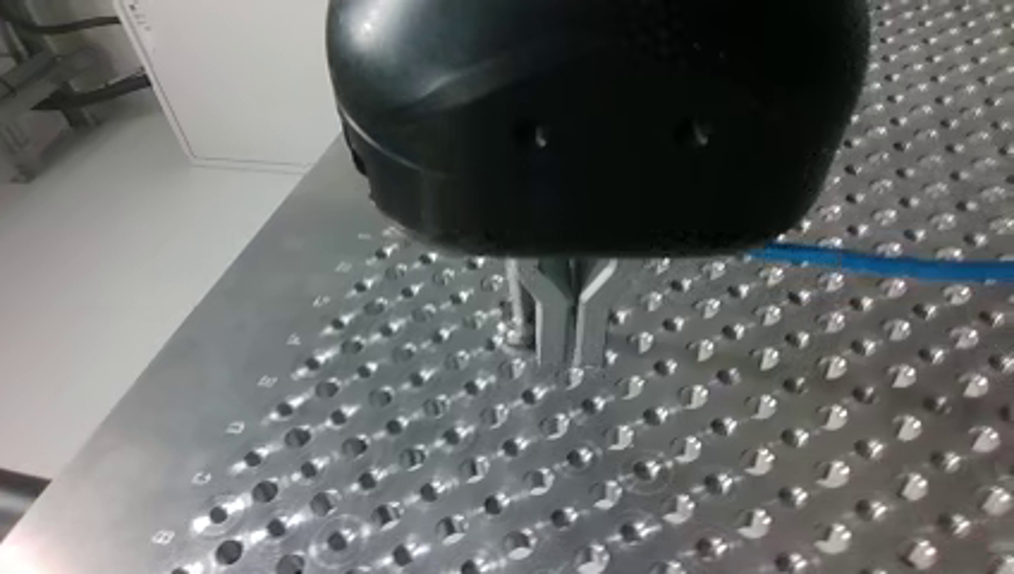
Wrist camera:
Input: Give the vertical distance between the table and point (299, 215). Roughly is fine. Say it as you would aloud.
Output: Zero millimetres
